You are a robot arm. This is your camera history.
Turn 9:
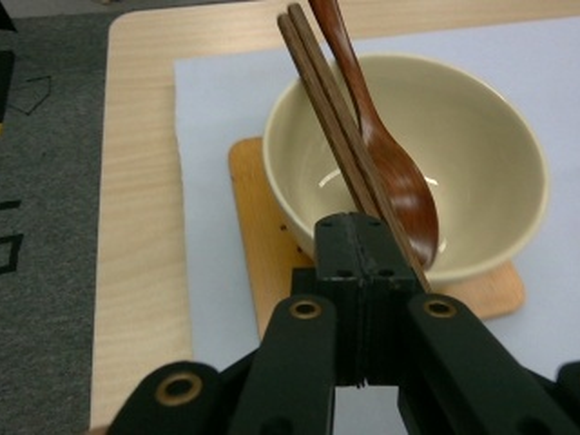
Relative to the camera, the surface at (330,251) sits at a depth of 9 centimetres.
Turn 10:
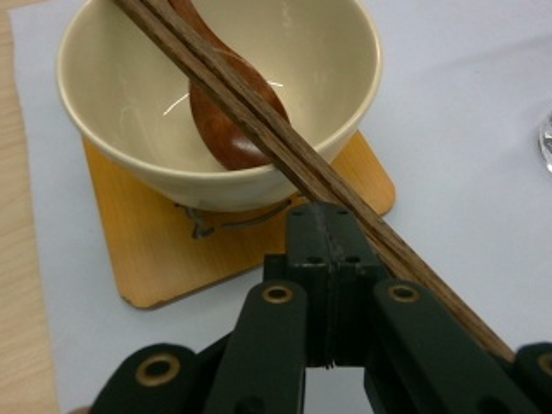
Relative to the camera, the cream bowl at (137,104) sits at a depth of 18 centimetres.
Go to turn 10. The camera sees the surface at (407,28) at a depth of 25 centimetres.
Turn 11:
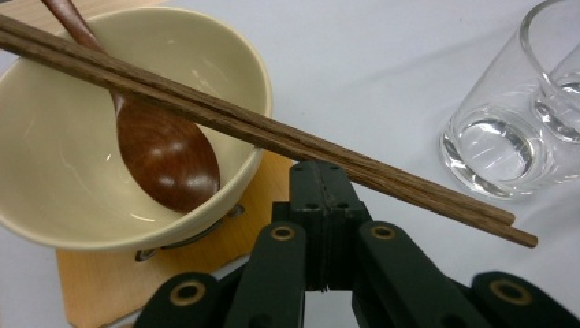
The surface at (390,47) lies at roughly 23 centimetres from the camera.
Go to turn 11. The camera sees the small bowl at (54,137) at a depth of 15 centimetres.
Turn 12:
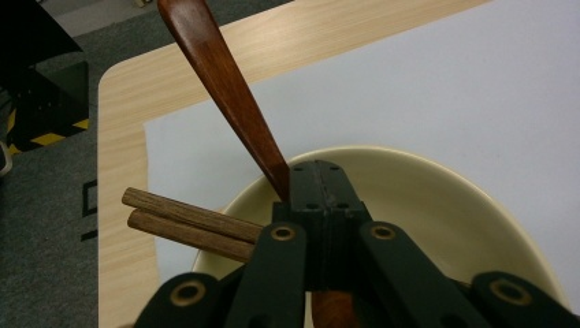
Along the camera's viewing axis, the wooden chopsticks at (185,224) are 10 centimetres out.
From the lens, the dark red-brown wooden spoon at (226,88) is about 11 centimetres away.
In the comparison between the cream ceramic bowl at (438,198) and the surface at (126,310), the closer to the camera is the cream ceramic bowl at (438,198).
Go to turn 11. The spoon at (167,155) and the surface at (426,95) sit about 18 centimetres from each other.
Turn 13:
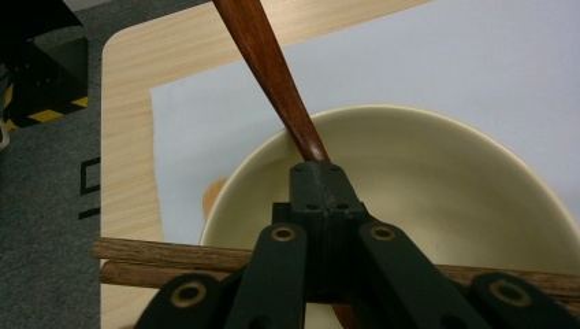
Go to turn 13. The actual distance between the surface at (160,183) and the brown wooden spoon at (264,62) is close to 13 centimetres.
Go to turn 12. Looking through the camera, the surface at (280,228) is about 7 centimetres away.
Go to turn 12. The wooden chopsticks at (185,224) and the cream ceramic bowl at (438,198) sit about 10 centimetres from each other.
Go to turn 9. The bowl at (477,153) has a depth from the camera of 20 centimetres.
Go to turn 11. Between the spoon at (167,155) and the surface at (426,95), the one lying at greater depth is the surface at (426,95).
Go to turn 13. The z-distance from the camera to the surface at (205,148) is 20 centimetres.
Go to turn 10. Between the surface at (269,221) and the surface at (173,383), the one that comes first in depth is the surface at (173,383).
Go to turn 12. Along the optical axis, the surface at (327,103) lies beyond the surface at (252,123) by 10 centimetres.
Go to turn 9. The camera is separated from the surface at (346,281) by 8 centimetres.
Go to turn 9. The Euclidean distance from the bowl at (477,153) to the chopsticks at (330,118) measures 8 centimetres.
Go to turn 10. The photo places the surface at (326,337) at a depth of 8 centimetres.
